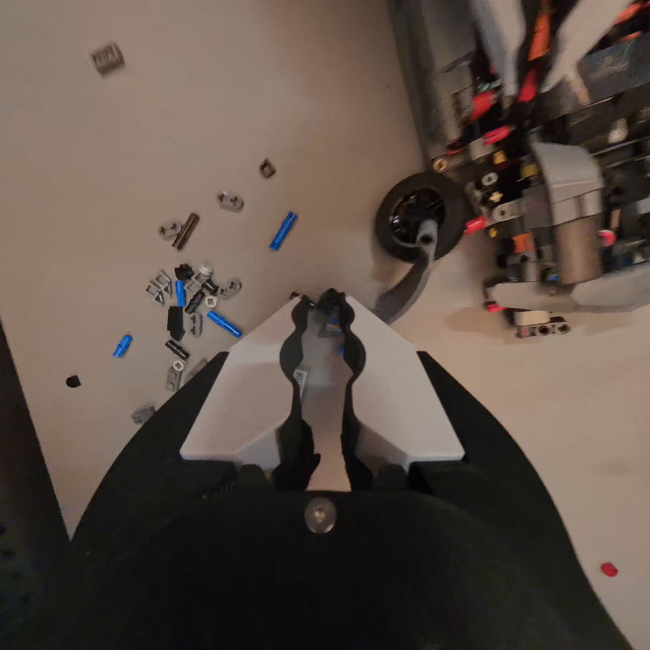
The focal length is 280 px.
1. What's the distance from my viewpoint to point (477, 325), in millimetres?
around 163 millimetres
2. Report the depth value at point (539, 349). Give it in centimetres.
around 16 centimetres
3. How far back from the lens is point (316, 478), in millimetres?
around 193 millimetres
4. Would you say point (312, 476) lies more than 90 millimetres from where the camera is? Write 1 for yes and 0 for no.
1
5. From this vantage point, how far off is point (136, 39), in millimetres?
around 150 millimetres
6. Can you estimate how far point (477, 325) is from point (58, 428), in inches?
around 12 inches
